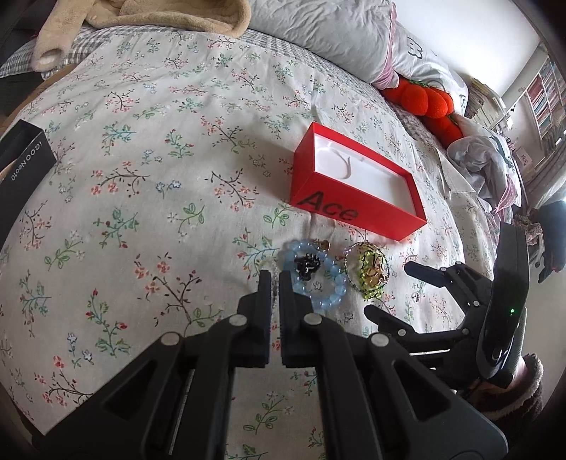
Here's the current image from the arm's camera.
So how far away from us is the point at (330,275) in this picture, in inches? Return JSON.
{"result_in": 8.6}
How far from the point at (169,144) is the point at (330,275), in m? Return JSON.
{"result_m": 0.226}
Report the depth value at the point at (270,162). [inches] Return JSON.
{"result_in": 10.2}
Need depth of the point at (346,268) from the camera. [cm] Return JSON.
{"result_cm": 22.2}
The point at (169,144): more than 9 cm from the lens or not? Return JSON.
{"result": true}
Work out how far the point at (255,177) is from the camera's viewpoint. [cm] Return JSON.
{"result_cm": 23.8}
